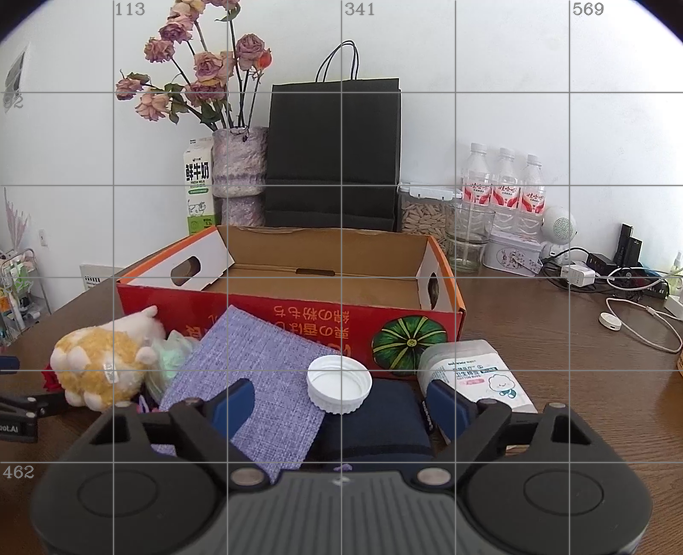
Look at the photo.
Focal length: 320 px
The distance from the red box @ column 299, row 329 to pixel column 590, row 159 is 71 centimeters.
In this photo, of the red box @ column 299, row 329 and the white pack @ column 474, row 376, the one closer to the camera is the white pack.
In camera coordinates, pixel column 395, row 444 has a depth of 17 centimeters.
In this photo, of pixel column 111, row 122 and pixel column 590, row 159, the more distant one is pixel column 111, row 122.
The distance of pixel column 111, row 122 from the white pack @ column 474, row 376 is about 116 centimeters.
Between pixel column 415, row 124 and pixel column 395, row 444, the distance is 61 centimeters.
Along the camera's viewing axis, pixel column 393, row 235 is 43 centimeters out.
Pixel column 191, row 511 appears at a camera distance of 4 centimeters.
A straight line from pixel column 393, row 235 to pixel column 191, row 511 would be 42 centimeters long.
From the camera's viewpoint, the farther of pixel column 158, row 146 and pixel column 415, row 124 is pixel column 158, row 146.
